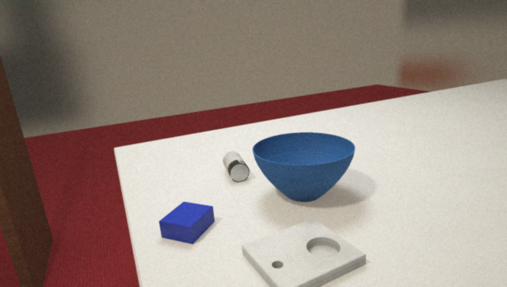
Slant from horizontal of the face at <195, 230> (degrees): 90
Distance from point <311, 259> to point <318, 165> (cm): 9.1
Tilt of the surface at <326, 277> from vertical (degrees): 0
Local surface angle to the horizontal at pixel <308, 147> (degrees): 65
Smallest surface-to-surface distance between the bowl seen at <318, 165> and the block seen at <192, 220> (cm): 6.3
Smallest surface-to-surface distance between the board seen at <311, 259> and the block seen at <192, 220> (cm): 4.9
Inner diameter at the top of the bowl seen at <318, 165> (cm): 10.8
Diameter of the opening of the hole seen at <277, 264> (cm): 0.9
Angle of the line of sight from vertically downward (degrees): 72
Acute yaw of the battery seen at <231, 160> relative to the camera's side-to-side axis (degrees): 75
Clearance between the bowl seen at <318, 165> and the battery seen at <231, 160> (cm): 3.4
